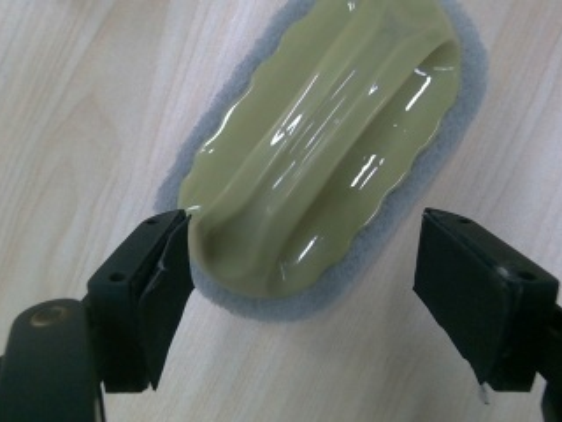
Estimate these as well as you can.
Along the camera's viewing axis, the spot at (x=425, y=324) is 16.2 cm out.
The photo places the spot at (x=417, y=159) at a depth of 15.7 cm.
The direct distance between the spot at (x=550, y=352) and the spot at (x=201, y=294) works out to 12.5 cm.
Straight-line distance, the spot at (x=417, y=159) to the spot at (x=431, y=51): 5.5 cm.
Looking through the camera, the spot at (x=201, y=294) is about 16.3 cm away.
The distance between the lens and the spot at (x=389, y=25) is 10.4 cm.
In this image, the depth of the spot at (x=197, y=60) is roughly 15.8 cm.
